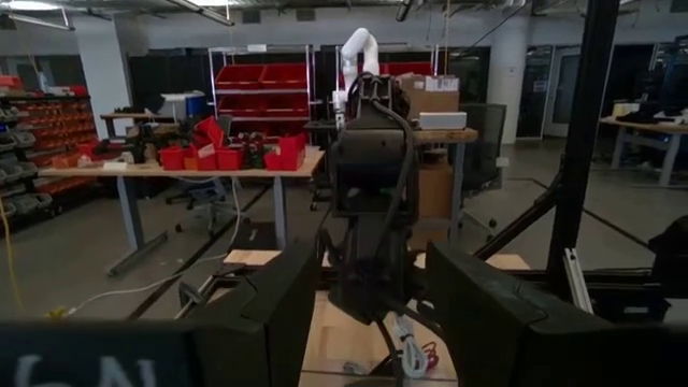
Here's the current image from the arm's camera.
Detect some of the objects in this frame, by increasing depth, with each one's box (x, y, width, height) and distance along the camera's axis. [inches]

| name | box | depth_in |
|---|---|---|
| wooden workbench | [224, 250, 306, 128] | 24.2 |
| red plastic bin | [216, 147, 28, 24] | 87.8 |
| white box | [418, 112, 49, 18] | 88.5 |
| red plastic bin | [159, 146, 26, 25] | 89.9 |
| cardboard box | [397, 75, 63, 45] | 99.0 |
| wooden workbench | [40, 150, 284, 27] | 99.1 |
| black mesh office chair | [459, 103, 47, 137] | 115.7 |
| gray storage bin | [10, 196, 29, 18] | 137.9 |
| gray storage bin | [12, 131, 23, 17] | 139.3 |
| gray storage bin | [17, 162, 22, 15] | 140.2 |
| gray storage bin | [32, 194, 21, 15] | 144.0 |
| red plastic bin | [260, 63, 47, 26] | 174.4 |
| red plastic bin | [263, 94, 46, 23] | 174.8 |
| red plastic bin | [218, 95, 48, 22] | 175.2 |
| red plastic bin | [215, 64, 51, 25] | 176.2 |
| wooden workbench | [600, 117, 88, 71] | 189.6 |

